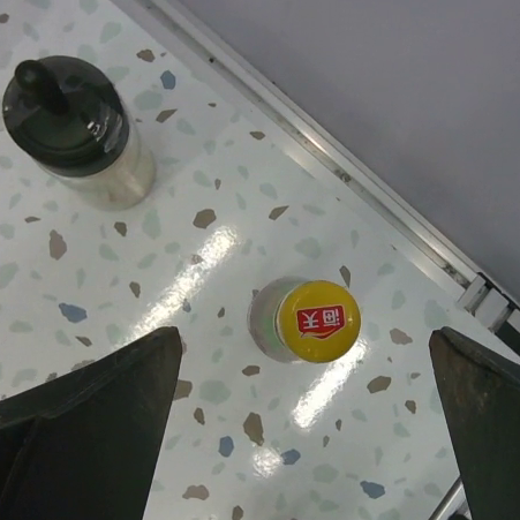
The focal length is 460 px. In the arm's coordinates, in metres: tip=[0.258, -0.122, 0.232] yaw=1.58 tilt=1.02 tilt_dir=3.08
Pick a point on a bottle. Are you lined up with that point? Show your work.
Bottle: pixel (63, 112)
Going straight down, the gripper lands at: (295, 339)
Gap right in the picture ~ -0.121 m
Gap up in the picture ~ 0.122 m
Picture right, in the arm's axes = (cos(yaw), sin(yaw)) = (cos(1.58), sin(1.58)) = (-0.009, 1.000)
Picture up, in the arm's axes = (-sin(yaw), cos(yaw)) = (-1.000, -0.009)
Move = gap right * picture right + gap up * picture up = -0.121 * (-0.009, 1.000) + 0.122 * (-1.000, -0.009) = (-0.121, -0.122) m
Target = tip + move = (0.258, -0.122) + (-0.121, -0.122) = (0.137, -0.244) m
Distance to move = sqrt((-0.121)**2 + (-0.122)**2) = 0.172 m
Lined up (within 0.02 m)? 0.172 >= 0.02, so no
